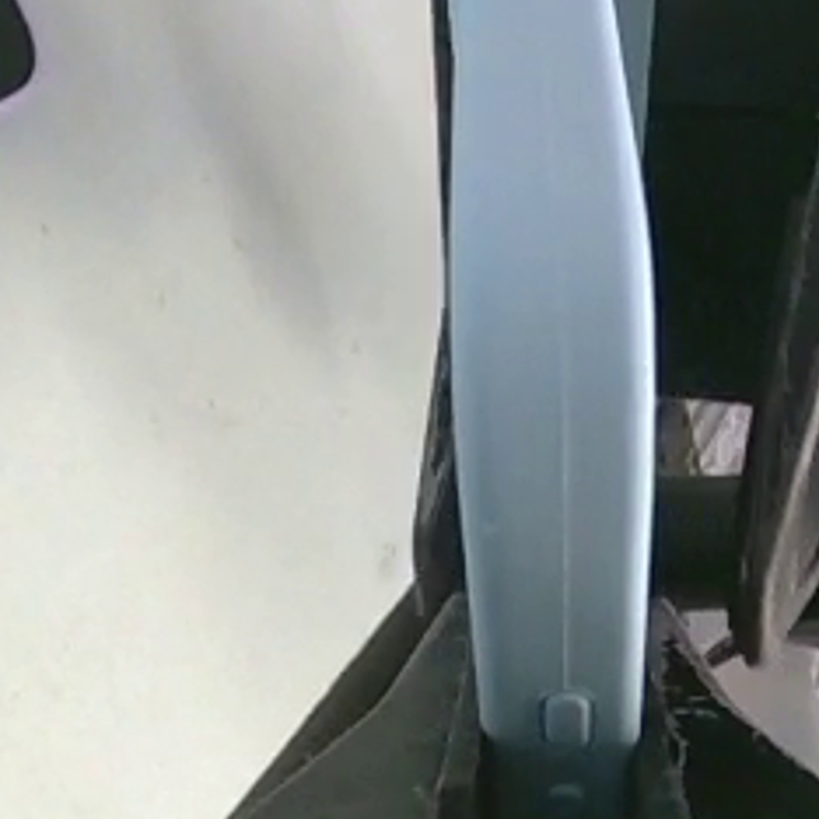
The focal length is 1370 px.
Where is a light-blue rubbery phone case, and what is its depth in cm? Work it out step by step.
Position in the image: (551, 309)
Endpoints: (463, 526), (649, 526)
Size in pixels = 649 − 463 = 186 px
Actual size ≈ 1.2 cm
Depth = focal length × actual size / size in pixels = 1370 × 1.2 / 186 = 8.8 cm
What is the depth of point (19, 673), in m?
0.311
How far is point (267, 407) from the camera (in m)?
0.404
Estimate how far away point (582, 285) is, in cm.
8.3
